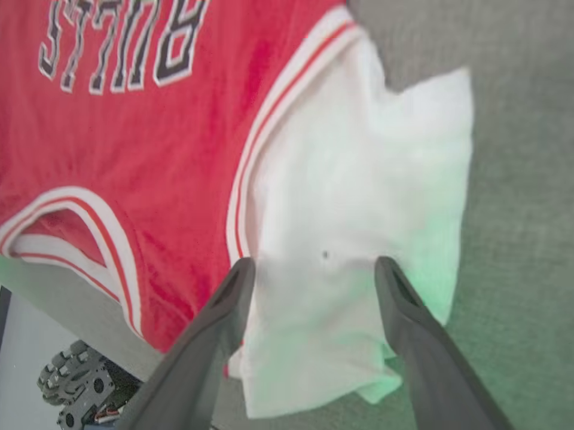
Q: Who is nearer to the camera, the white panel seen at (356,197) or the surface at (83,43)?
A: white panel seen at (356,197)
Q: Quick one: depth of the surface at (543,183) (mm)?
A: 98
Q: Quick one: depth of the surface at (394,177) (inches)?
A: 4.2
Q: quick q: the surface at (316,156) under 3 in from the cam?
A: No.
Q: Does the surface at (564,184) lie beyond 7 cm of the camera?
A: Yes.
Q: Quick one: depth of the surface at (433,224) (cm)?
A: 10.4
